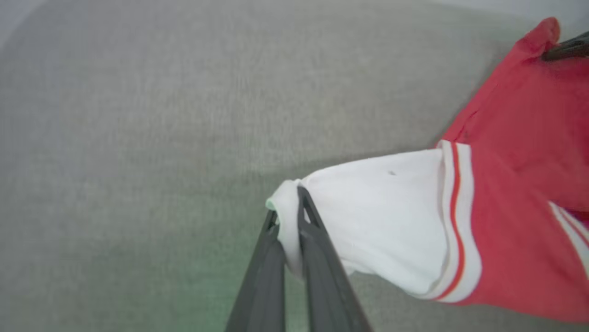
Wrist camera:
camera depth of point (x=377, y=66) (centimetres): 22
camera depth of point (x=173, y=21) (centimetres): 24
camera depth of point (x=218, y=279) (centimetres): 14
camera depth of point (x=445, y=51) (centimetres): 24
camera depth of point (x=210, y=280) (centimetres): 14
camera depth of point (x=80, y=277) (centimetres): 14
